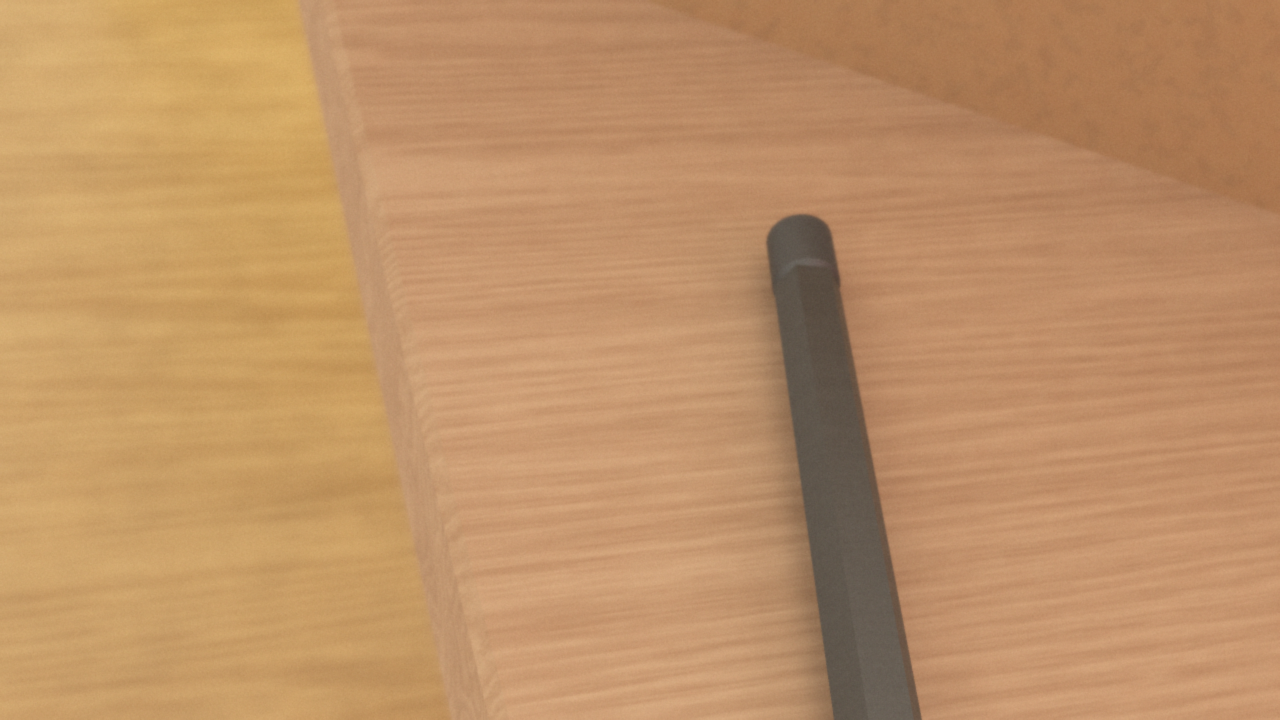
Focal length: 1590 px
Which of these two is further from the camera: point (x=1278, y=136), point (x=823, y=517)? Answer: point (x=1278, y=136)
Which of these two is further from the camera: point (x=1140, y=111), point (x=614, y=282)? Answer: point (x=1140, y=111)
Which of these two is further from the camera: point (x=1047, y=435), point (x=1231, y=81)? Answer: point (x=1231, y=81)
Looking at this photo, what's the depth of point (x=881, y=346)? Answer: 0.250 metres
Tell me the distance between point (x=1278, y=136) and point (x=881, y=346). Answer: 0.092 metres
